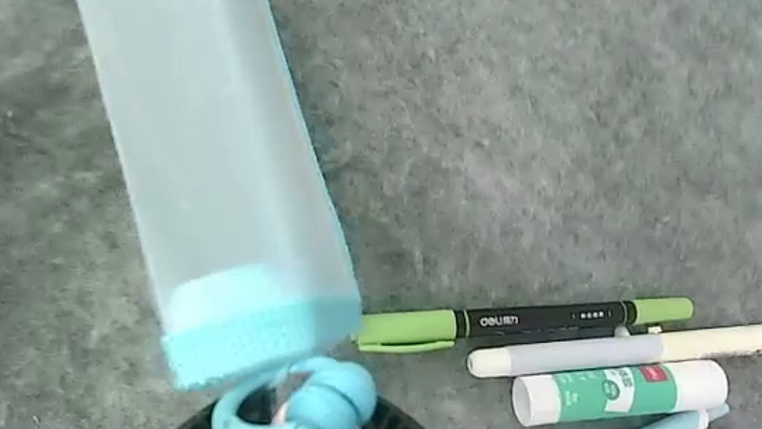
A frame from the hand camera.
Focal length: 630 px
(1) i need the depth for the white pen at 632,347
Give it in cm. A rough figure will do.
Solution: 26 cm
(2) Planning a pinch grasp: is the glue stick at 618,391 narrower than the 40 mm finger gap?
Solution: yes
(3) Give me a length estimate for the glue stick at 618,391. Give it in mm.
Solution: 87 mm
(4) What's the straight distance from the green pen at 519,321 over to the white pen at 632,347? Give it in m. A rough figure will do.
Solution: 0.05 m
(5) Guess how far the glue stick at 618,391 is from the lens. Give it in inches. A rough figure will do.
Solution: 10 in
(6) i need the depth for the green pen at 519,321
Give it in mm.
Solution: 255 mm
